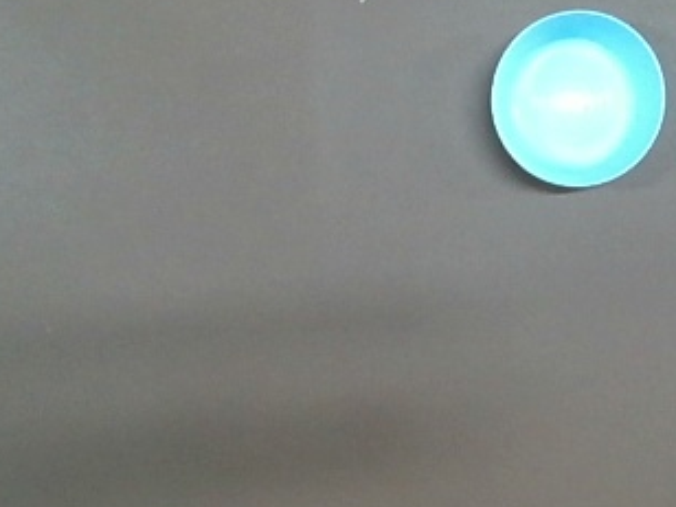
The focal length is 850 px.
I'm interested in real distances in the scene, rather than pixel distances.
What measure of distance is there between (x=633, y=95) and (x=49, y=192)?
17.32 inches

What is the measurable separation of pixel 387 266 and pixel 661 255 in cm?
20.6

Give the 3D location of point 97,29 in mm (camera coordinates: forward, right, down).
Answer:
(663, -173, -163)

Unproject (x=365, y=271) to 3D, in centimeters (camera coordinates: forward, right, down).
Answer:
(64.6, 2.2, 1.3)

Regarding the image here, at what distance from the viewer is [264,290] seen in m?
0.66

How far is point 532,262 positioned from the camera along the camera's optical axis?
24.60 inches

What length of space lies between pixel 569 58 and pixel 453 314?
20.7cm

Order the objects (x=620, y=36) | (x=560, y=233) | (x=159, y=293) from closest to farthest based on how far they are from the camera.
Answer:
(x=620, y=36) < (x=560, y=233) < (x=159, y=293)

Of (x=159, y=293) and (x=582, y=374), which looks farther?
(x=159, y=293)

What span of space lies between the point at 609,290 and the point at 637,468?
142 mm

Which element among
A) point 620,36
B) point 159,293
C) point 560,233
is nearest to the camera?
point 620,36

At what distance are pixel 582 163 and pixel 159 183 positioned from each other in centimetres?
31.5

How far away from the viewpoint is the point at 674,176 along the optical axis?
602 millimetres

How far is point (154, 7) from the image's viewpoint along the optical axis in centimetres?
65.4

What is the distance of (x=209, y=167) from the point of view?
0.66 m

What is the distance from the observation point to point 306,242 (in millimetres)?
652

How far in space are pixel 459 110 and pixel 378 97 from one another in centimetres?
6.0

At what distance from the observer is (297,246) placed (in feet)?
2.14

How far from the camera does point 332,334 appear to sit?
2.148 ft

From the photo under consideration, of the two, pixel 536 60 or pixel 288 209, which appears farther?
pixel 288 209

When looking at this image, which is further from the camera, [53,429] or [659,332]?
[53,429]

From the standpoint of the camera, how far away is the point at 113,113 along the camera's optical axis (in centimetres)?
66.7

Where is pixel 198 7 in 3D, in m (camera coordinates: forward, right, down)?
(0.649, -0.099, -0.179)
